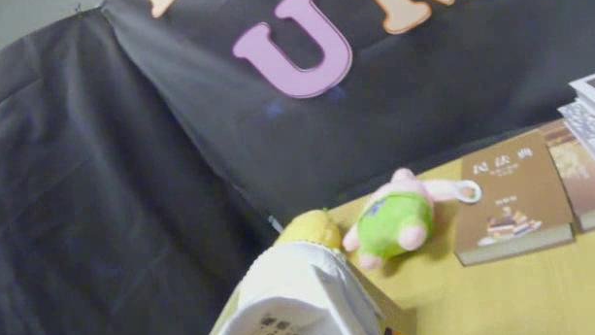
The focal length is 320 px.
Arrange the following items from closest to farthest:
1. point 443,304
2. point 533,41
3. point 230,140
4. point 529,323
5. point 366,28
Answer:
point 529,323 < point 443,304 < point 533,41 < point 366,28 < point 230,140

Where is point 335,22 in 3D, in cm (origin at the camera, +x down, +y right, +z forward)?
(-40.6, 6.8, 70.2)

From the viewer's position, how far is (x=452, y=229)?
443mm

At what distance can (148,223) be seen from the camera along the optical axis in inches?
34.00

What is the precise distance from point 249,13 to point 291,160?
20.13 inches

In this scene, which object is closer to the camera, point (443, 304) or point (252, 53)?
point (443, 304)

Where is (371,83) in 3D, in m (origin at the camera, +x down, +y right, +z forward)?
(-0.239, 0.170, 0.746)

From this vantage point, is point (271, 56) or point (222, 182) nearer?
point (271, 56)

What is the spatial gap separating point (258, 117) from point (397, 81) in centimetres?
41.2

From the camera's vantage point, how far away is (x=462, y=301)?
32.0 centimetres

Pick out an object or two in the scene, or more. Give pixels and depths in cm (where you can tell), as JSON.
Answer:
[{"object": "plush toy", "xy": [393, 219], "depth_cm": 43.7}, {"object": "white shoe", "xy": [292, 316]}, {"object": "bare counter", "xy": [524, 305], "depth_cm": 25.4}, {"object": "storage box", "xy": [376, 300]}]

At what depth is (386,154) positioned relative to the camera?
823 millimetres

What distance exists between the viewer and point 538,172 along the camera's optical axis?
1.225 ft

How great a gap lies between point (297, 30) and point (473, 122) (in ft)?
1.678

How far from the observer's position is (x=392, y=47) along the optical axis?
0.678m

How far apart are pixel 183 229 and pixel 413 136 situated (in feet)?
2.412

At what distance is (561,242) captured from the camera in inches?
11.04

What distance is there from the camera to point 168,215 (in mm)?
921
